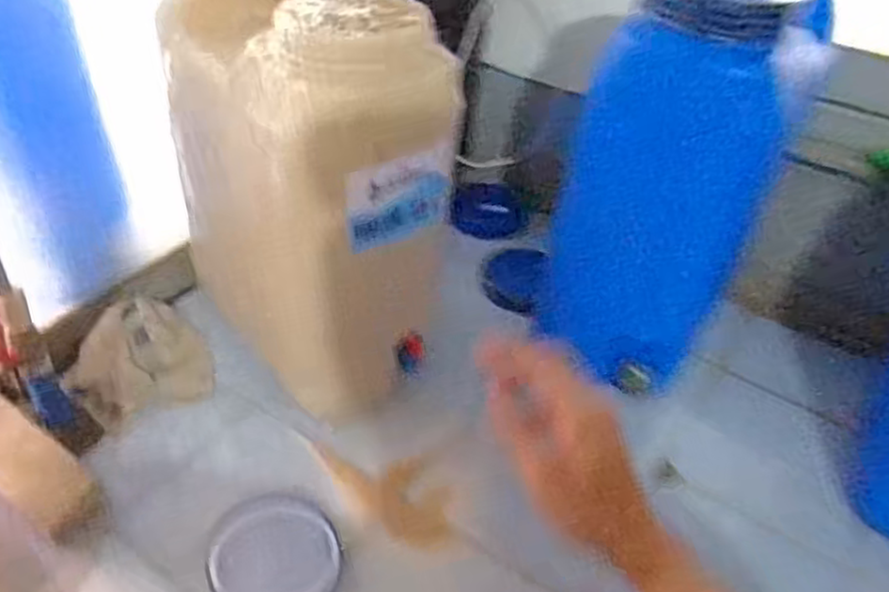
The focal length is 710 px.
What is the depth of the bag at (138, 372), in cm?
79.2
